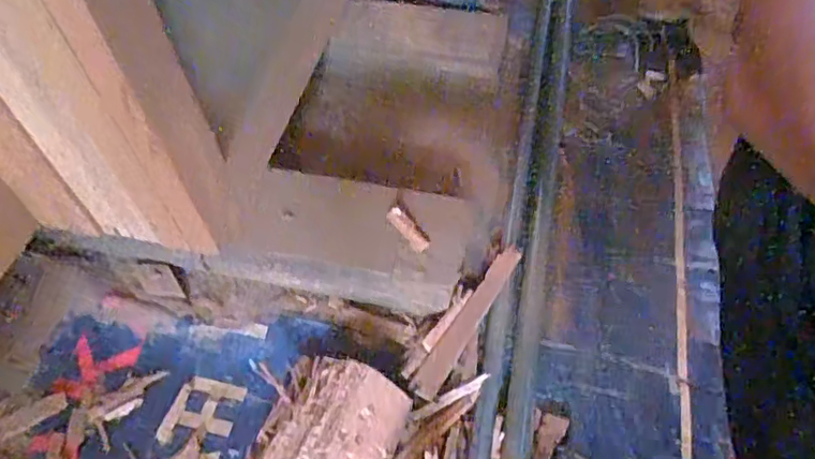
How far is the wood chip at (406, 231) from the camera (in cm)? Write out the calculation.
Edges: (390, 208), (426, 250)
Physical span ≈ 5.8 cm
Span in the image = √((426 - 390)² + (250 - 208)²) = 55 px
Focal length ≈ 630 px
Distance from the camera = focal length · physical span / span in the image = 630 · 5.8 / 55 = 66.4 cm
